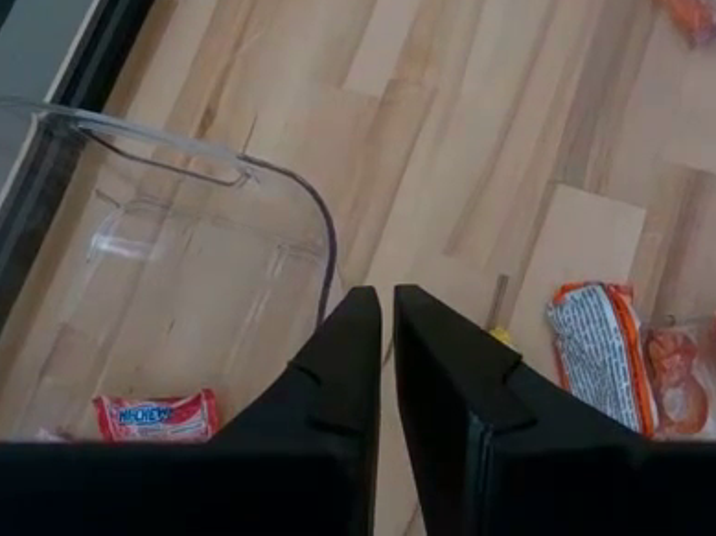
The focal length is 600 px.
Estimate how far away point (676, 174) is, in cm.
27.8
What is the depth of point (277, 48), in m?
0.337
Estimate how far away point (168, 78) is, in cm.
34.6
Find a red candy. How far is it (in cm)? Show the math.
Position in the image: (161, 419)
Endpoints: (98, 422), (217, 414)
Apparent size = √((217 - 98)² + (422 - 414)²) = 119 px
Physical size ≈ 6.1 cm
Depth = focal length · physical size / apparent size = 600 · 6.1 / 119 = 30.8 cm
